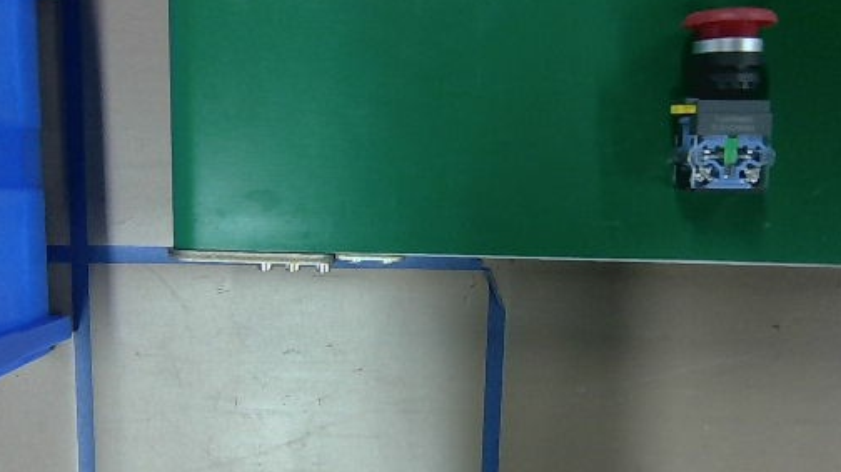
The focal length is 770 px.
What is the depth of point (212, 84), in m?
0.365
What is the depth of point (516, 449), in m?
0.458
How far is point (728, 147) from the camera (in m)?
0.338
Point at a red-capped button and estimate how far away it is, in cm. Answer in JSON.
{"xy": [725, 22], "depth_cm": 34.0}
